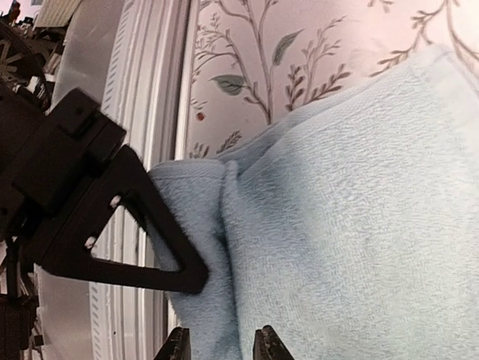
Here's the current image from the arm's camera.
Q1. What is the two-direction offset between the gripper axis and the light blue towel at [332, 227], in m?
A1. 0.05 m right / 0.02 m up

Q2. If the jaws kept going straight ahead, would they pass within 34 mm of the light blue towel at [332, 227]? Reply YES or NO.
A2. NO

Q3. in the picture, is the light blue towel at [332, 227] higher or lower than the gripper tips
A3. higher

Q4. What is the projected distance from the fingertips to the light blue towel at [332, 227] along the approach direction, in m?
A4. 0.04 m

